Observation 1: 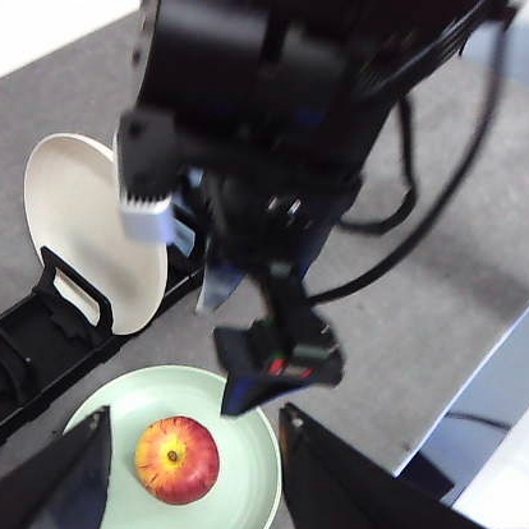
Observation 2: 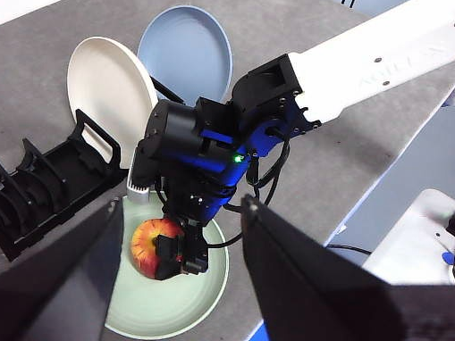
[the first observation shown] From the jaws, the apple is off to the left as seen in the photo.
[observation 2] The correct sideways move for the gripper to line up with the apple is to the left.
